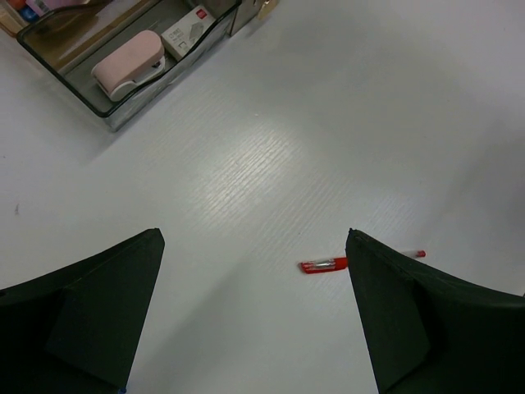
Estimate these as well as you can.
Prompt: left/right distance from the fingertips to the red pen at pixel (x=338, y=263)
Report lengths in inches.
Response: 3.3 in right, more or less.

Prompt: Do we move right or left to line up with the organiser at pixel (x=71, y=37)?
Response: left

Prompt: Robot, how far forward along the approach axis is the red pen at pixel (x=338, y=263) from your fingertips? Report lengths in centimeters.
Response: Approx. 8.1 cm.

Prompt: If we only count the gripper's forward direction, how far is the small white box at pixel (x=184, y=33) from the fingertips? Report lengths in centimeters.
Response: 23.6 cm in the pointing direction.

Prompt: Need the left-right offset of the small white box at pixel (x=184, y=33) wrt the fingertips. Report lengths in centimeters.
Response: Probably 6.8 cm left.

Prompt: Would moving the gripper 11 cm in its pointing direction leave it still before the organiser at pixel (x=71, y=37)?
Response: Yes

